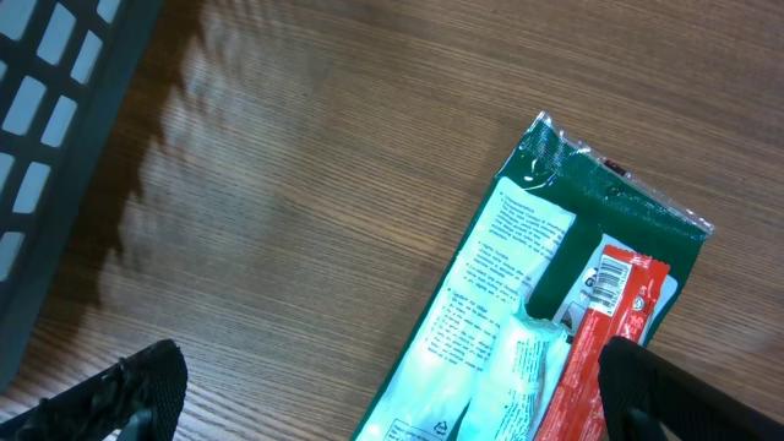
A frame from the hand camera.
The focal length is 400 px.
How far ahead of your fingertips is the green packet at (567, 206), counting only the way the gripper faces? About 15.4 centimeters, forward only.
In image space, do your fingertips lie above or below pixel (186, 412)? In the photo, the fingertips are above pixel (186, 412).
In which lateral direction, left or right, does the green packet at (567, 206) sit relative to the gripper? Right, no doubt.
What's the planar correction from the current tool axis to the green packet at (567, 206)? The gripper should go 10.7 centimeters to the right and 2.6 centimeters down.
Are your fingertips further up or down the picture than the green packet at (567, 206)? The fingertips are further down in the picture.
